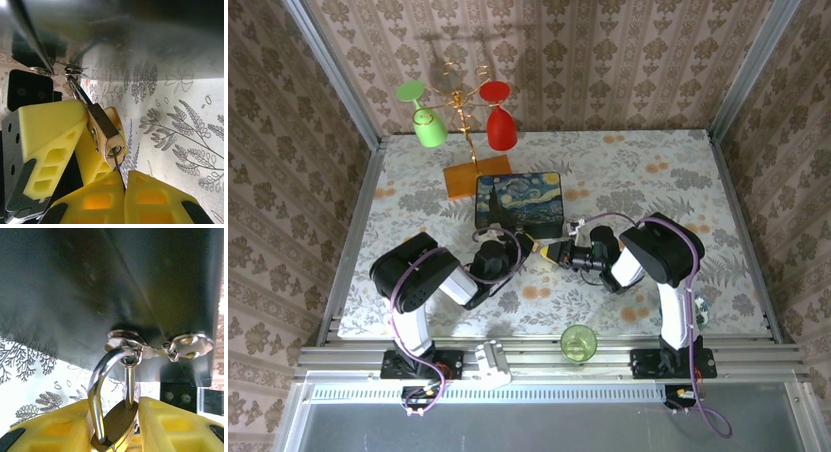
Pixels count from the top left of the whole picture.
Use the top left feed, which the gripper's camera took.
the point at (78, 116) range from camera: 10 cm
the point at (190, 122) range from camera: 9 cm
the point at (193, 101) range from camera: 9 cm
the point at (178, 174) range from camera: 10 cm
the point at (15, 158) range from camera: 10 cm
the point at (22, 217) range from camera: 11 cm
